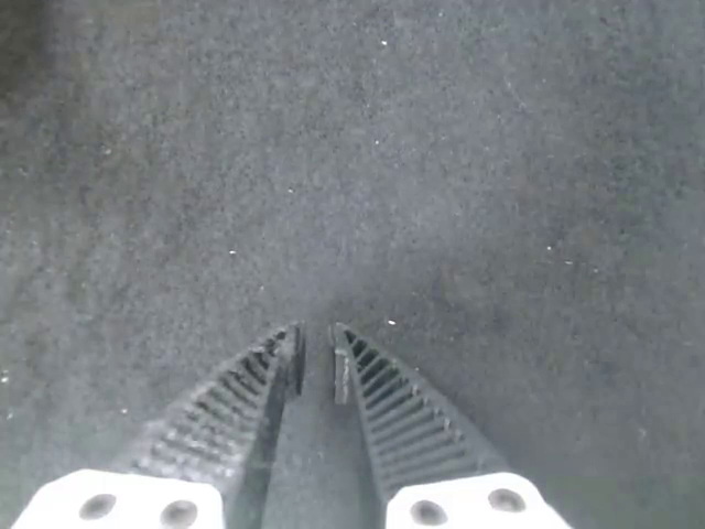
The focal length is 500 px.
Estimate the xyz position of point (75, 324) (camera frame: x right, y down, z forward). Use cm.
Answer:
(-7.5, 1.8, 13.9)

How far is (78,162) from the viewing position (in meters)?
0.14

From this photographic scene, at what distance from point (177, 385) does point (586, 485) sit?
0.373 ft

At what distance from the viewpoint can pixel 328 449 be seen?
13.2cm

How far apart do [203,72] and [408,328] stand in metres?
0.10

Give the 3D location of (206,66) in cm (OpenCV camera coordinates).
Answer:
(-4.1, -5.7, 14.7)

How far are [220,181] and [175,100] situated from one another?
0.03 metres

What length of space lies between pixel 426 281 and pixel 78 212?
0.10 metres

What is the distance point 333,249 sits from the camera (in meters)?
0.14

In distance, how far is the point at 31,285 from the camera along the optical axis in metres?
0.14

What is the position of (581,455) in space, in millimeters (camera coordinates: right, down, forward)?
(64, 54, 137)

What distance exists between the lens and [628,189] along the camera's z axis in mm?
144

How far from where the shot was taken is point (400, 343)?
5.39 inches

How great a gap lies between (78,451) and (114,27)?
120mm

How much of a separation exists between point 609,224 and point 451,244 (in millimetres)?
46

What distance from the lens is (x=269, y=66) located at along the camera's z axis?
14.5cm

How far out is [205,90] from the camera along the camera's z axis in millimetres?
144

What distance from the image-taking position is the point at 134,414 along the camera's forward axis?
133 millimetres
